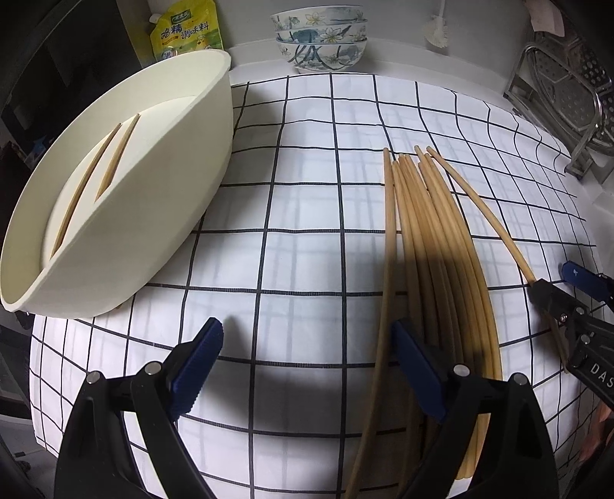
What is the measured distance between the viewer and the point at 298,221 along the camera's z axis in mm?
146

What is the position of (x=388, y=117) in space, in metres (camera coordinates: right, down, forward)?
(0.080, -0.137, 0.191)

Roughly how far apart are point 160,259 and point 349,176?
137mm

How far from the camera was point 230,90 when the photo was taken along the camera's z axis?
0.413 ft

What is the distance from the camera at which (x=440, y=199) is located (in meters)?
0.146

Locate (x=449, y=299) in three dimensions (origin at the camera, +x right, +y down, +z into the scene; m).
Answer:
(0.083, 0.024, 0.116)

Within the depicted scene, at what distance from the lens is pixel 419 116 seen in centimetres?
19.2

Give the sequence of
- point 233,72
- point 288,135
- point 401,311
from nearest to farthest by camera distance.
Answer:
point 401,311 → point 288,135 → point 233,72

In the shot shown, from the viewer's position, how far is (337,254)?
5.35 inches

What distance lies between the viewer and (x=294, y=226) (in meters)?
0.145

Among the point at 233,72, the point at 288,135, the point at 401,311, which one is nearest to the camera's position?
the point at 401,311

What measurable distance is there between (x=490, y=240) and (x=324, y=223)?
12.5cm

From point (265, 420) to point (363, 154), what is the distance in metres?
0.192

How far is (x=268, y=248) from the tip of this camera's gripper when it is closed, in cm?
4.7

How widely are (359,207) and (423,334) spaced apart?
3.46 inches

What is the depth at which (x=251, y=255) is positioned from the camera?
138 millimetres

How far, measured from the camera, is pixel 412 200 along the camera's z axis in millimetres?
147

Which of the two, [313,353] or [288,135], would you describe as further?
[288,135]

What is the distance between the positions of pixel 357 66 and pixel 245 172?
27.0cm

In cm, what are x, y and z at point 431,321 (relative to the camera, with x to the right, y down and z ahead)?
(6.9, 3.6, 11.4)

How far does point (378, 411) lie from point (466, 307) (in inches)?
3.06

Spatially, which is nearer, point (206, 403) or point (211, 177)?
point (206, 403)

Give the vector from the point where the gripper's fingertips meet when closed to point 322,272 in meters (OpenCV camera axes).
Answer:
(0.009, -0.027, 0.002)

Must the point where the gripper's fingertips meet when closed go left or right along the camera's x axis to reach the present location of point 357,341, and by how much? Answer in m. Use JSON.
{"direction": "right", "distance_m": 0.027}

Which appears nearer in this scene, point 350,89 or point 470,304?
point 470,304

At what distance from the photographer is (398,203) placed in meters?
0.146

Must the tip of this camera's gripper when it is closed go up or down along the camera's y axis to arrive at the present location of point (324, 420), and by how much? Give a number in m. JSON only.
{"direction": "down", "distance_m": 0.048}
